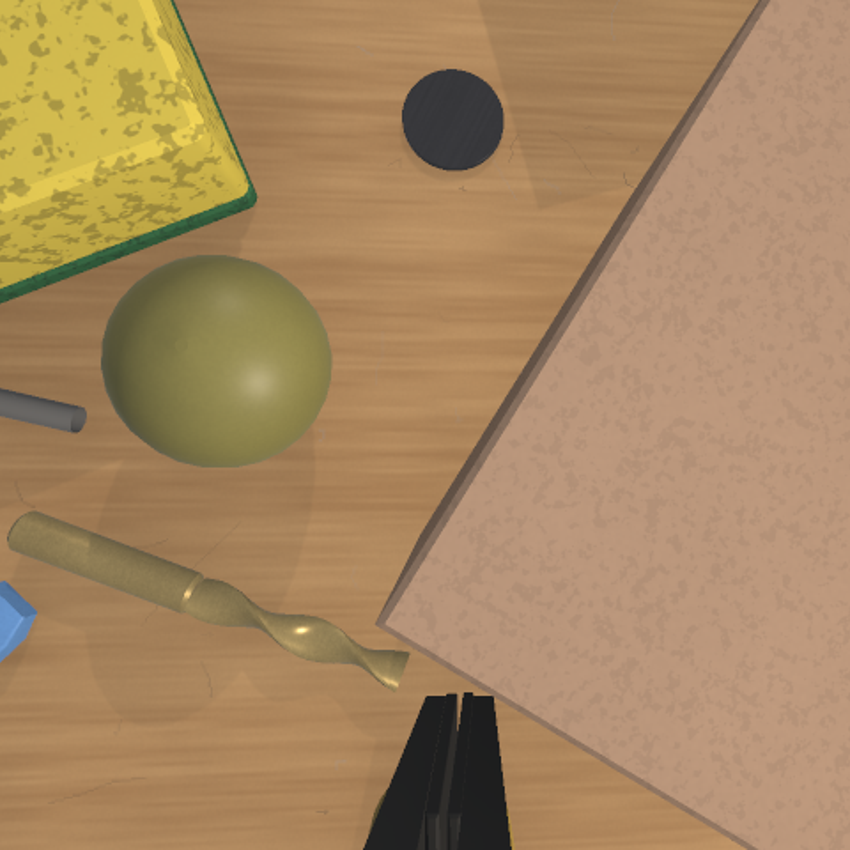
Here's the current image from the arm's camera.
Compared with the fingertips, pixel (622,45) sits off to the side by 1.5 inches right.
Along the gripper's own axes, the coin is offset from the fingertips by 0.2 inches left, 5.0 inches up and 1.9 inches forward.
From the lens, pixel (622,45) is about 6.9 inches away.
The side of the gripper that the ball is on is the left.
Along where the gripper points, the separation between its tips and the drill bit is 0.8 inches.
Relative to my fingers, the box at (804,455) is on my right.
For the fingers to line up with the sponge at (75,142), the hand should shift 2.7 inches left.
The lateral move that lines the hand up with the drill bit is 2.4 inches left.
